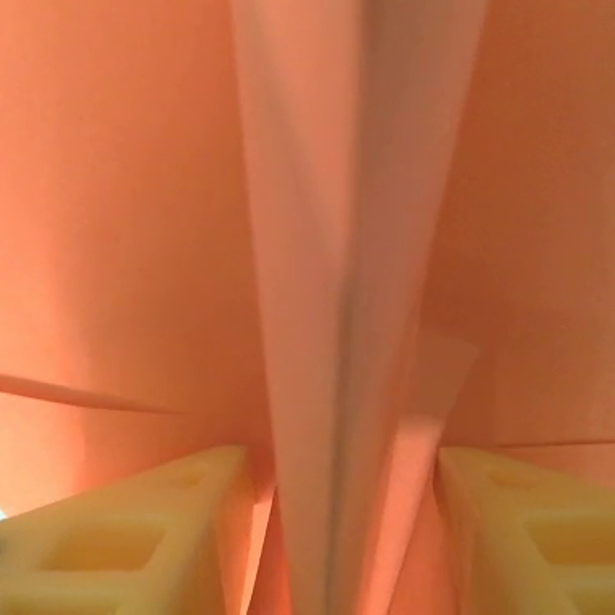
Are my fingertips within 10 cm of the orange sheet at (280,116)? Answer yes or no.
Yes.
